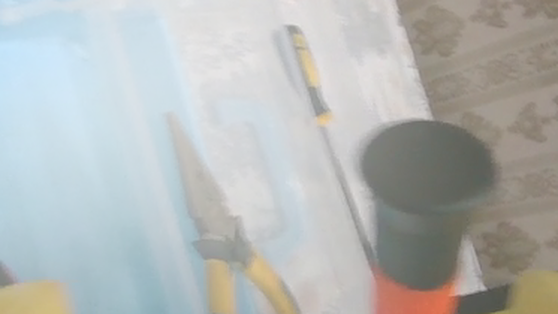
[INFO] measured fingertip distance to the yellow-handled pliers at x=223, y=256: 21.1 cm.
